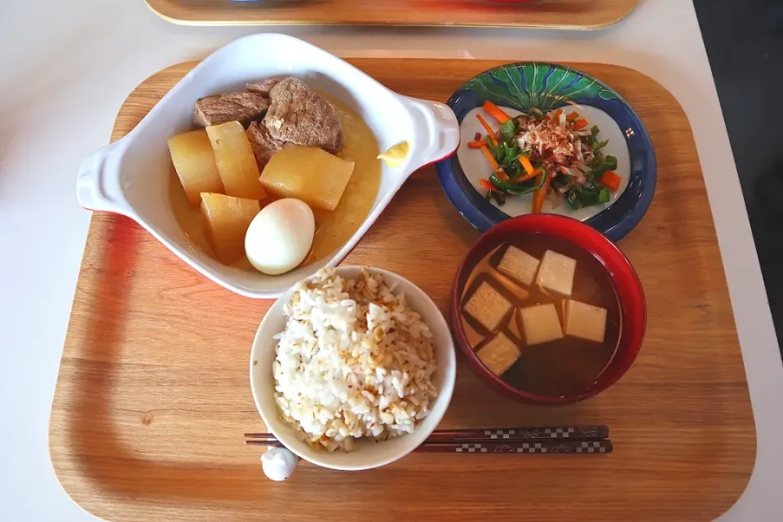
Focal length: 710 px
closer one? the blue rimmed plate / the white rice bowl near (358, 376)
The white rice bowl.
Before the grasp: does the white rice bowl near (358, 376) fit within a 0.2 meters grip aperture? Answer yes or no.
Yes.
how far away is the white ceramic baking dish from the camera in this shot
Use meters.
0.477 meters.
